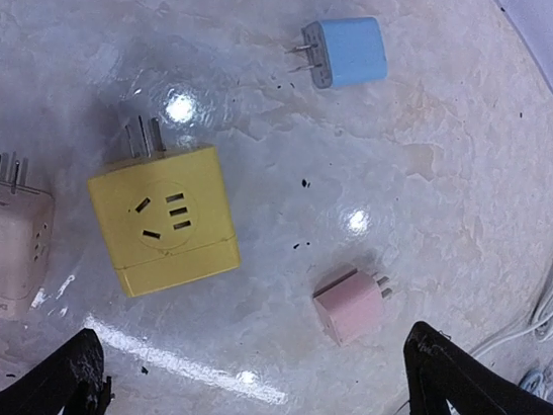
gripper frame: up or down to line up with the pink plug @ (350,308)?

down

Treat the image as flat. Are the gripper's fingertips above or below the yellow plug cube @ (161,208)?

below

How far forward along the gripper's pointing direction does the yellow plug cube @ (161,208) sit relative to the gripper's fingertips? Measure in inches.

2.6in

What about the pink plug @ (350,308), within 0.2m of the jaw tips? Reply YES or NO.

YES

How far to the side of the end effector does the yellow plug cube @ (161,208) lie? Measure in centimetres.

left 3.9cm

